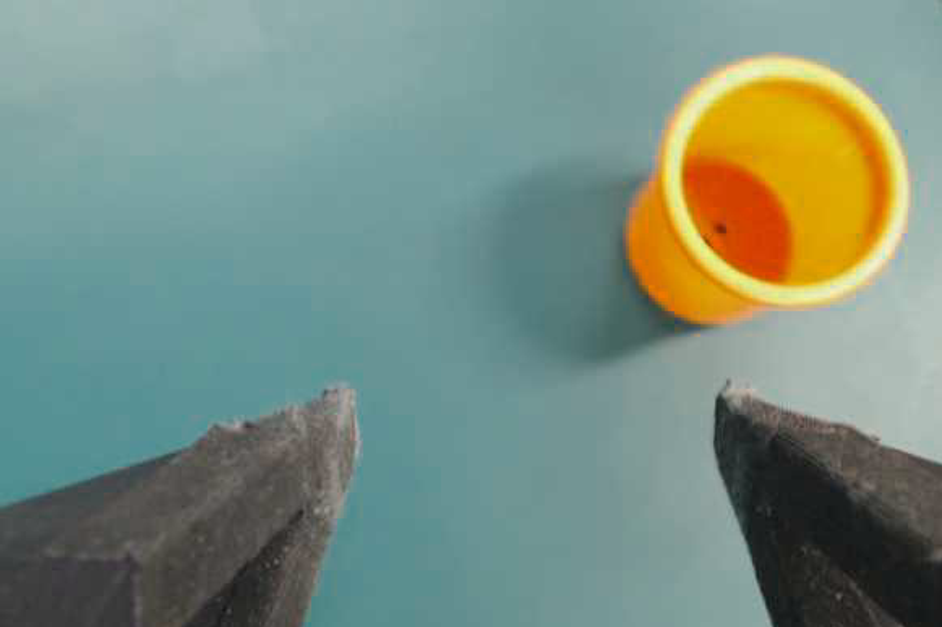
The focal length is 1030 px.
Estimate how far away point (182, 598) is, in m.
0.10
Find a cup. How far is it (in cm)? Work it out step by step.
Position in the image: (772, 187)
Edge pixels: (629, 211), (906, 158)
Apparent size = sqrt((906 - 629)**2 + (211 - 158)**2) = 282 px
Actual size ~ 7.3 cm
Distance from the camera = focal length * actual size / apparent size = 1030 * 7.3 / 282 = 26.7 cm
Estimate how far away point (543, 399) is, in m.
0.29
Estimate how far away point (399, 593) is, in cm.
27.2
